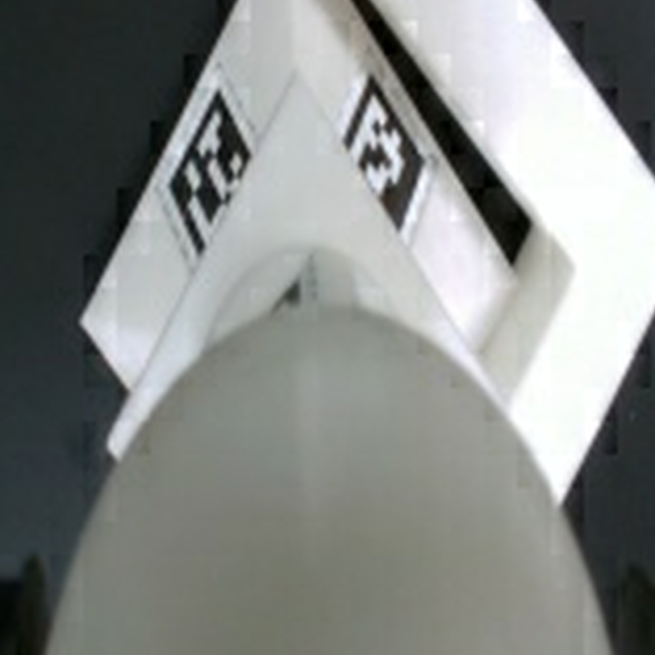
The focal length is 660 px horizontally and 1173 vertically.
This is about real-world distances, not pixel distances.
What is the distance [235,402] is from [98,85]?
0.127m

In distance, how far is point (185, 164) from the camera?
0.162 meters

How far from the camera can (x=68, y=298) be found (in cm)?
18.0

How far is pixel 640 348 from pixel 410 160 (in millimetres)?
78

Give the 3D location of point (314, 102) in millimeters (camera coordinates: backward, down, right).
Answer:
(-114, -22, -2)

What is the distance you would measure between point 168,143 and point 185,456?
0.108 meters

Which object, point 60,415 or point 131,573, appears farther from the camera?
point 60,415

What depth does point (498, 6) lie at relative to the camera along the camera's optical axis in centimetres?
14.4

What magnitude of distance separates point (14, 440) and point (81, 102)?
5.9cm

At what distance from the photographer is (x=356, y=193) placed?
0.384 feet

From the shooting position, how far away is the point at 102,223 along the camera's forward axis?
0.177m

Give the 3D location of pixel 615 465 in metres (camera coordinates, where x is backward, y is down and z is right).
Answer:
(-0.197, 0.022, 0.083)

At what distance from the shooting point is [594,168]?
15.3 cm

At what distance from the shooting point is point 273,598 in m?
0.063

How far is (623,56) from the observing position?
0.178 m

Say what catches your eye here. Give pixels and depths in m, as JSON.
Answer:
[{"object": "bulb", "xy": [340, 531], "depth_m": 0.065}]

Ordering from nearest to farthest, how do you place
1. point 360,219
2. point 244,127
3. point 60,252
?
1. point 360,219
2. point 244,127
3. point 60,252

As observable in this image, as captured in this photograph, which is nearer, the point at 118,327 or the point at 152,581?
the point at 152,581
